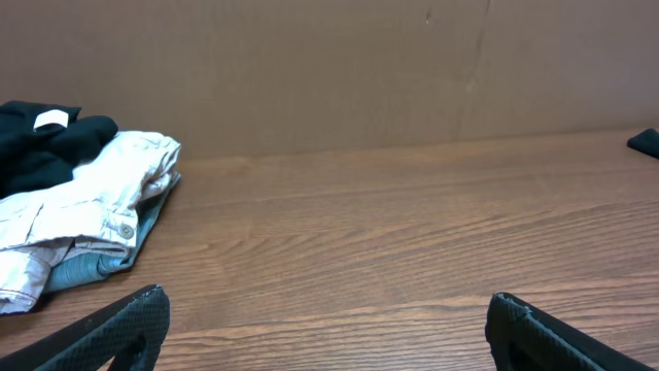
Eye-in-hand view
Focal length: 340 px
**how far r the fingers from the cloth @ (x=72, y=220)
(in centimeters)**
31.9 cm.

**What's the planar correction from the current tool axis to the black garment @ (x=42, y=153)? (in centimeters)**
Left 30.4 cm and down 5.0 cm.

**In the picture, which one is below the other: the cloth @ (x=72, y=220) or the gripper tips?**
The gripper tips.

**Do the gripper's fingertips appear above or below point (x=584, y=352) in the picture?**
Above.

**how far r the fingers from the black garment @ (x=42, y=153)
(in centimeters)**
40.1 cm.

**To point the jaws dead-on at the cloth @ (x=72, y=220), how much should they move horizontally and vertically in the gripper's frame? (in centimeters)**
Left 23.9 cm and down 9.1 cm.

